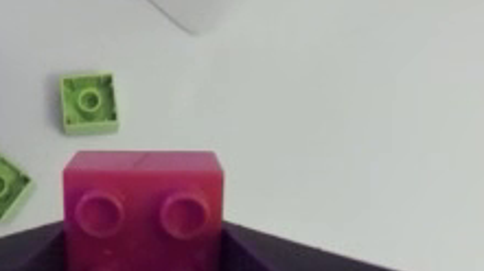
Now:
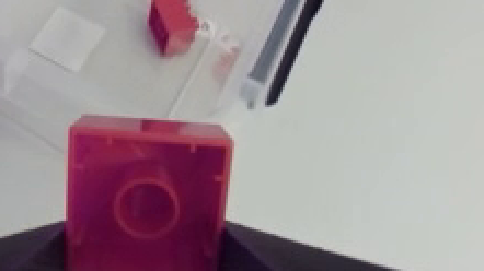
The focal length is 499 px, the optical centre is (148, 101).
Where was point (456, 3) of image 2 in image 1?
out of view
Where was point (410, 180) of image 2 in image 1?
[454, 105]
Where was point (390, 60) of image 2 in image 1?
[446, 1]
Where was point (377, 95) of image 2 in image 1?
[431, 25]
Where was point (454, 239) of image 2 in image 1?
out of view
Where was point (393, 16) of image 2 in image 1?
out of view
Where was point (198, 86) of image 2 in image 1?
out of view
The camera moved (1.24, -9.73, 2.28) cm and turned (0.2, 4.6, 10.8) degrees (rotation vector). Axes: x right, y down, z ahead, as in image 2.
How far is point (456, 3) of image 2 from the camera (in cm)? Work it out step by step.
Same point in image 1: out of view, so can't triangulate
Depth by eye ≈ 40.8 cm
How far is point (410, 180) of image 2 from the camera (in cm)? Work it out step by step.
Same point in image 1: (454, 105)
Lens distortion: too large to triangulate
Depth by eye ≈ 33.4 cm
